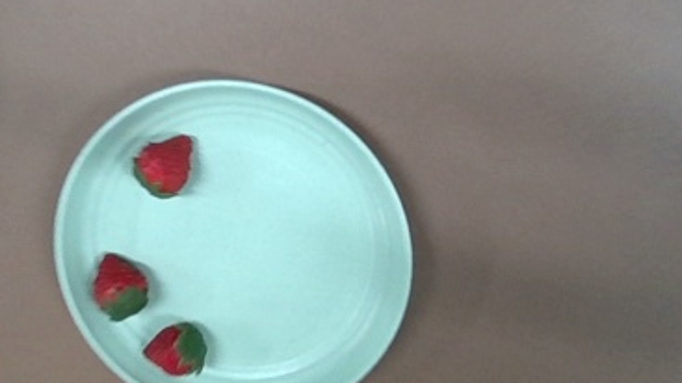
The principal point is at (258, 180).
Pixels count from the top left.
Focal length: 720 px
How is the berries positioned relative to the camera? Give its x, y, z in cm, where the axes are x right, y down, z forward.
(-7.9, 5.9, 41.2)

